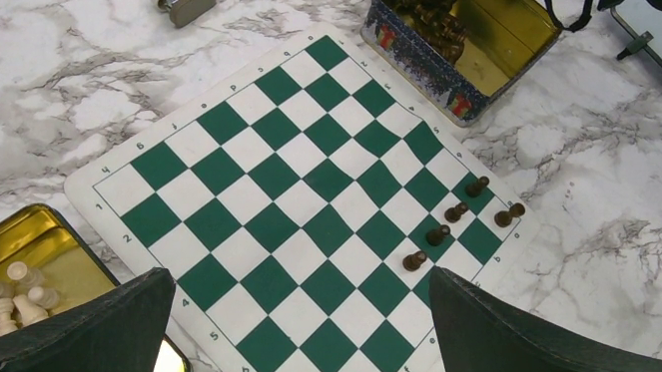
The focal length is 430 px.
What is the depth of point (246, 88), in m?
0.441
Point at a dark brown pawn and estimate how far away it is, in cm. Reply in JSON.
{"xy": [411, 261], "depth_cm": 39.7}
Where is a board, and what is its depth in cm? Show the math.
Position in the image: (277, 192)
Opposite edges: (201, 95), (437, 358)
Size in pixels = sqrt((437 - 201)^2 + (358 - 95)^2) = 353 px
Physical size: about 33.3 cm
Depth = focal length * physical size / size in pixels = 430 * 33.3 / 353 = 40.6 cm
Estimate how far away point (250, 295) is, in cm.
36.6
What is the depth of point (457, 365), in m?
0.120
